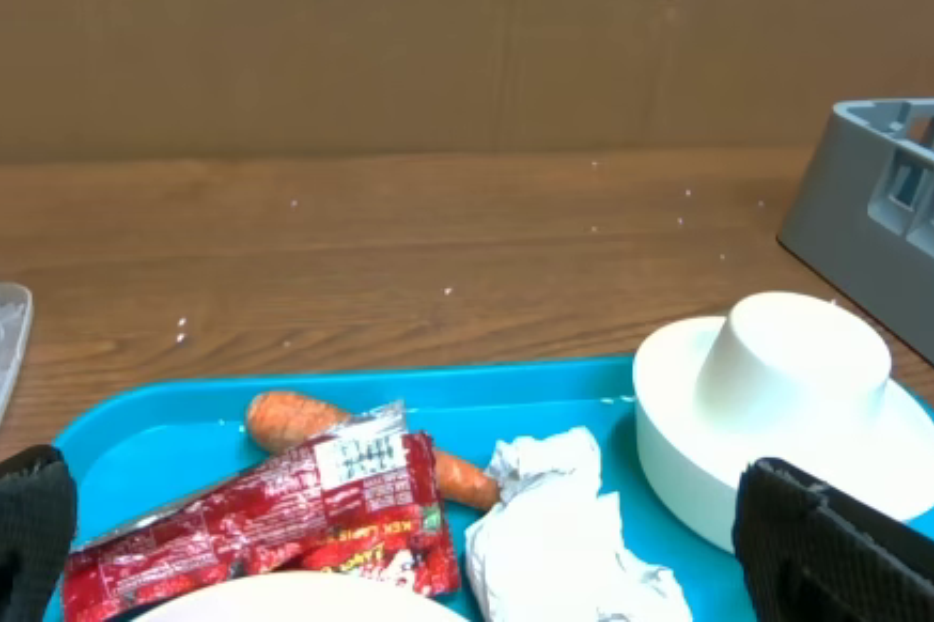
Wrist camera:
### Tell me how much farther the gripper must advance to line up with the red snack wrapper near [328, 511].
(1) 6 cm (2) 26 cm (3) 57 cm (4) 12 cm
4

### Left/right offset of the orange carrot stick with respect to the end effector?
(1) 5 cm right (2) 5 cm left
2

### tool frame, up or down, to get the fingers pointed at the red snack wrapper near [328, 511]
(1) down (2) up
1

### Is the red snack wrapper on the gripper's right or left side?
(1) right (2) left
2

